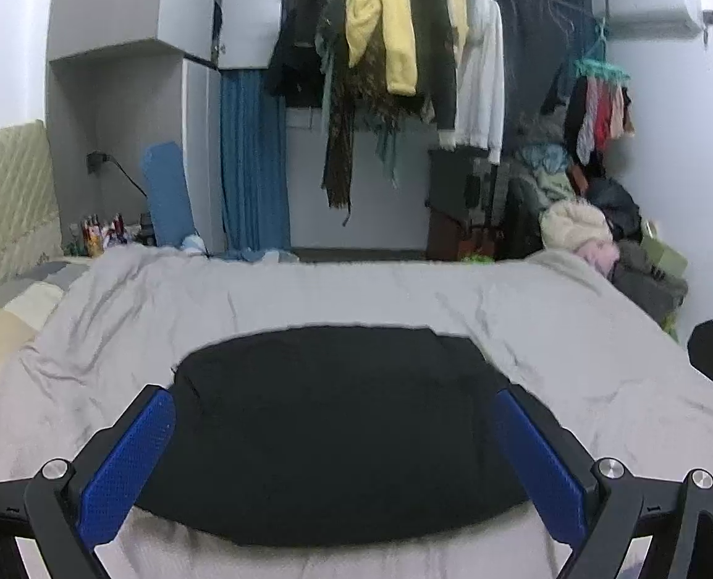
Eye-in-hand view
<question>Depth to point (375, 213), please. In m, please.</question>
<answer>2.634 m</answer>
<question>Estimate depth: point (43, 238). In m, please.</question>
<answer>0.967 m</answer>
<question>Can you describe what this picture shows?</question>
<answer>A dark piece of fabric lies on a bed with a pale cover between two gripper fingers with blue pads, while clothes hang in the background of a cluttered bedroom.</answer>
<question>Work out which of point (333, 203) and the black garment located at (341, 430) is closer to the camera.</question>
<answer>the black garment located at (341, 430)</answer>
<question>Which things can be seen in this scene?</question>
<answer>Bed, dark cloth, gripper fingers, hanging clothes, blue curtain, cabinets, bottles, piled clothes</answer>
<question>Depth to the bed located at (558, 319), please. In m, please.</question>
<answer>0.922 m</answer>
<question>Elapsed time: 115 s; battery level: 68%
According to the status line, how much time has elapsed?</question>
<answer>115 s</answer>
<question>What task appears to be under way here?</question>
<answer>Handling or folding a dark cloth</answer>
